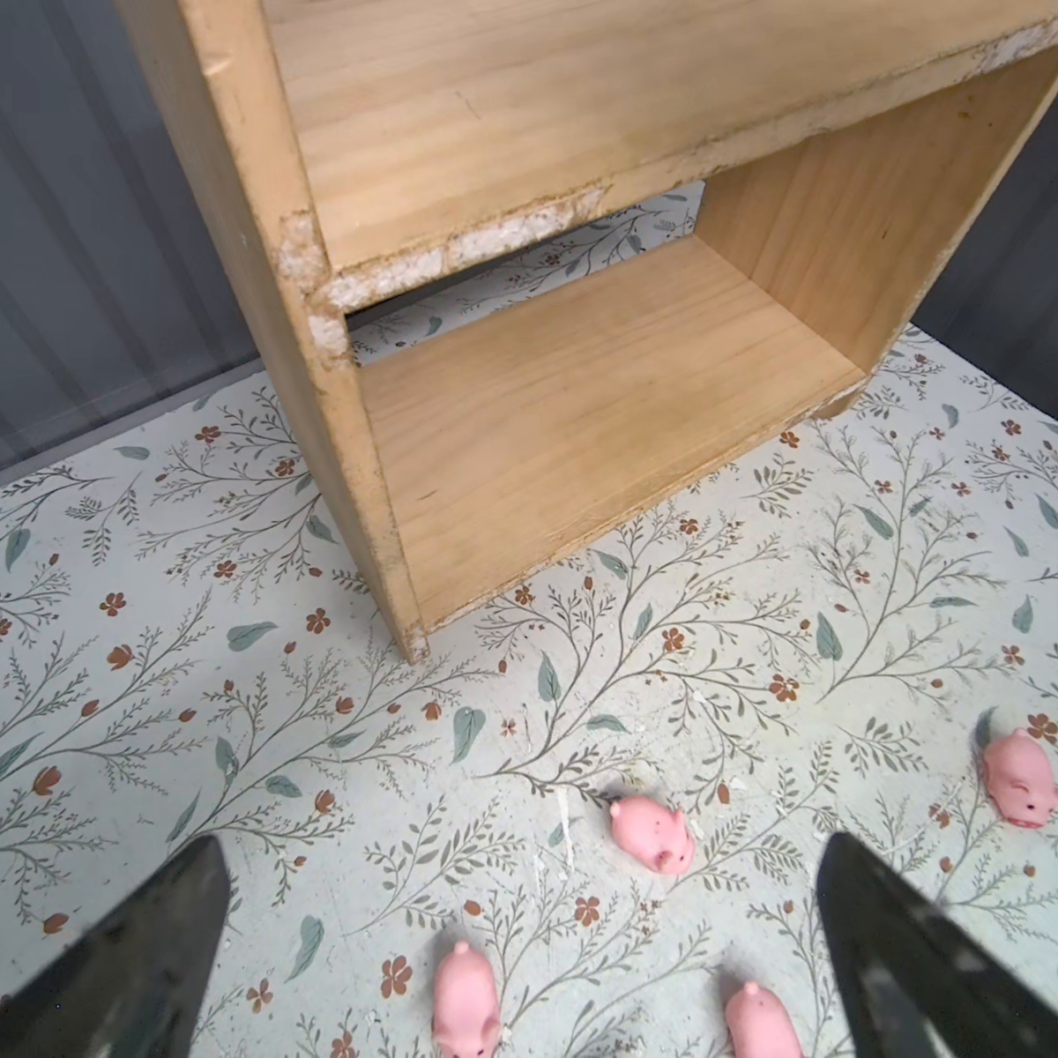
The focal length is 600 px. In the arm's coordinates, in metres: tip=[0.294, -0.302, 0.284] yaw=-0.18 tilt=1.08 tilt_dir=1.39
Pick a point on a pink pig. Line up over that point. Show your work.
Pink pig: at (652, 835)
Spot straight below the gripper: (514, 945)
Offset right in the image ≈ 0.075 m
Offset up in the image ≈ 0.045 m
Image right, in the arm's axes = (cos(yaw), sin(yaw)) = (cos(-0.18), sin(-0.18)) = (0.984, -0.179)
Image up, in the arm's axes = (-sin(yaw), cos(yaw)) = (0.179, 0.984)
Move = offset right × image right + offset up × image up = 0.075 × (0.984, -0.179) + 0.045 × (0.179, 0.984) = (0.082, 0.031) m
Goal = tip + move = (0.294, -0.302) + (0.082, 0.031) = (0.376, -0.271) m
Length of the move = √(0.082² + 0.031²) = 0.088 m
Lined up before the move (within 0.02 m)? 0.088 ≥ 0.02, so no
